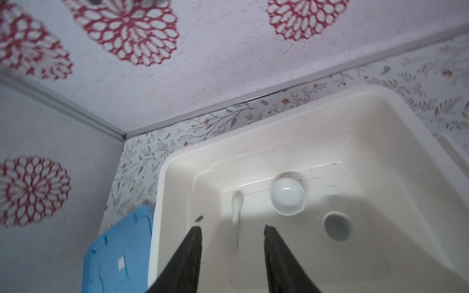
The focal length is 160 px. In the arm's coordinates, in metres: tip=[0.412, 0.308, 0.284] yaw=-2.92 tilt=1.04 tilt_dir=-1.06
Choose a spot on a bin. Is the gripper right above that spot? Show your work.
Bin: pixel (279, 142)
Going straight down, the gripper lands at: (293, 238)
Offset right in the picture ≈ 0.017 m, ignoring height (the point only appears left of the landing spot because of the viewpoint)
Offset up in the picture ≈ 0.122 m
Picture right, in the arm's axes = (cos(yaw), sin(yaw)) = (cos(-2.92), sin(-2.92)) = (-0.976, -0.220)
Picture up, in the arm's axes = (-sin(yaw), cos(yaw)) = (0.220, -0.976)
Move = offset right * picture right + offset up * picture up = 0.017 * (-0.976, -0.220) + 0.122 * (0.220, -0.976) = (0.010, -0.123) m
Target = tip + move = (0.412, 0.308) + (0.010, -0.123) = (0.422, 0.185) m
Distance to move = sqrt(0.010^2 + (-0.123)^2) = 0.123 m
Lined up (within 0.02 m)? 0.123 >= 0.02, so no
